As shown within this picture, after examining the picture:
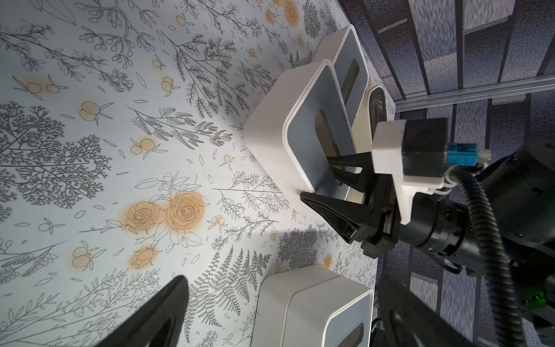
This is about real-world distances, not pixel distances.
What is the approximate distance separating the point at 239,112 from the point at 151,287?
0.214m

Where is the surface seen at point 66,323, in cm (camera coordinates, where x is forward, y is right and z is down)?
(15.9, -17.5, 11.5)

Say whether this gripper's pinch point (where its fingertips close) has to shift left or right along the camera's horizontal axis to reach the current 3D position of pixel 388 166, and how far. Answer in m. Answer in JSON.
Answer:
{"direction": "right", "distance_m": 0.087}

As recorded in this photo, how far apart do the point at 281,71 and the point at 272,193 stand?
18.9 cm

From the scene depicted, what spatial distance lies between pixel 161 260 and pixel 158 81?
17.3 centimetres

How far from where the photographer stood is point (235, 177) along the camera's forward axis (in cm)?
26.8

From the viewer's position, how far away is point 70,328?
161 millimetres

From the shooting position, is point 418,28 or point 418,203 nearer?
point 418,203

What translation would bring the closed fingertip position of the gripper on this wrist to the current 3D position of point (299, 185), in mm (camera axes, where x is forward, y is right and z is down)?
(136, 22, -36)

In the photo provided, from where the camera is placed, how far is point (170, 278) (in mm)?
214

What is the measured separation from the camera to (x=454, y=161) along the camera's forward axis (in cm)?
13.6

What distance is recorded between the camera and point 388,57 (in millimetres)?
628

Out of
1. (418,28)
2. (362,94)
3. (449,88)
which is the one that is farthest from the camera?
(449,88)

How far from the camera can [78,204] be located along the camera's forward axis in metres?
0.160

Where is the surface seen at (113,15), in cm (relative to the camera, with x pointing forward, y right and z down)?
(16.9, -14.5, -12.8)

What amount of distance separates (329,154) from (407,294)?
197 mm

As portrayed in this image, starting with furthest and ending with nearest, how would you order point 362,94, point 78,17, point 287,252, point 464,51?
point 464,51 > point 362,94 > point 287,252 > point 78,17

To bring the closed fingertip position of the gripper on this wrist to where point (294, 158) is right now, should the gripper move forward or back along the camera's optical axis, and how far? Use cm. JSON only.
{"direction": "forward", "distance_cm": 9.9}

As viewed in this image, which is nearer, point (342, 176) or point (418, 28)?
point (342, 176)

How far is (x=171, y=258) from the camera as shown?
21.4 centimetres

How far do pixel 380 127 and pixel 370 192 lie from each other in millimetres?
109

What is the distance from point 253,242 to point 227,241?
0.156ft

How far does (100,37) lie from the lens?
0.539 ft

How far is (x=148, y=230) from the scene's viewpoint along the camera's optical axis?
0.197 m

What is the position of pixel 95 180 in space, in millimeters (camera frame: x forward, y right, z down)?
(167, -159, 6)

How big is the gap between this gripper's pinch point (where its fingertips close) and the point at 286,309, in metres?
0.216

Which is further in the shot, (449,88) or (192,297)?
(449,88)
